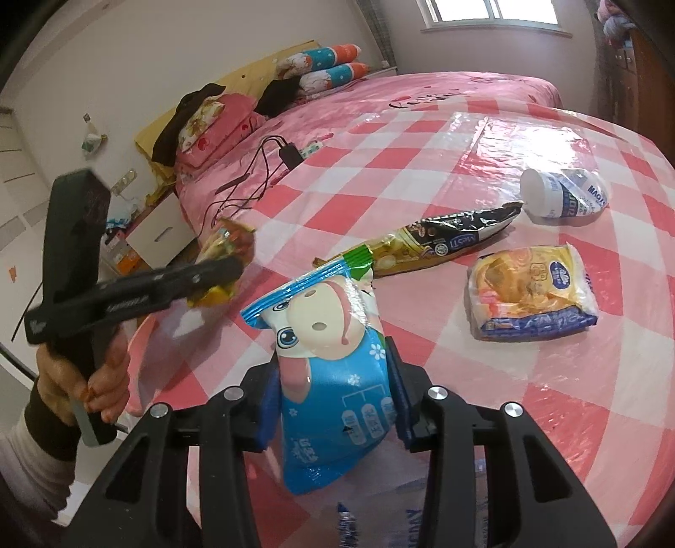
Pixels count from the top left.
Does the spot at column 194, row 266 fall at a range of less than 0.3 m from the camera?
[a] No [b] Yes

b

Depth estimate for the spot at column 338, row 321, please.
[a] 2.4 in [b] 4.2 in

b

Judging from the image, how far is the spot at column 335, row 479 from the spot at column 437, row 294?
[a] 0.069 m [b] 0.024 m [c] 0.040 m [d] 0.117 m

d

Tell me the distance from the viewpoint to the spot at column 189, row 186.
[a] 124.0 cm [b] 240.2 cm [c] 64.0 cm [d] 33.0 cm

a

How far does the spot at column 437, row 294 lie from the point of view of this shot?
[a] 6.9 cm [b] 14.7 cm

b

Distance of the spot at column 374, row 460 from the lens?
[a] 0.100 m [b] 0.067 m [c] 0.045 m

a

